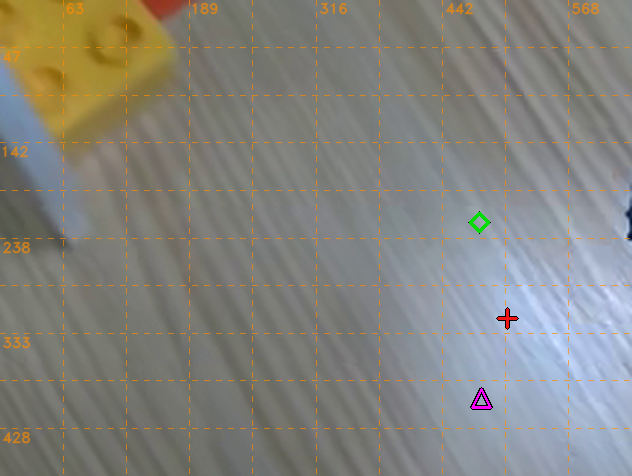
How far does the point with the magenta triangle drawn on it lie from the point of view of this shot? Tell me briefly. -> Maybe 202 mm.
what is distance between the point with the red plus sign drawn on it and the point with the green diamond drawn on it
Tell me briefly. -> 21 mm or so.
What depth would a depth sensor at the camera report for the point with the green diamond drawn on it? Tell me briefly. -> 207 mm, roughly.
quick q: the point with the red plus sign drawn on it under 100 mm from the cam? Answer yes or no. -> no
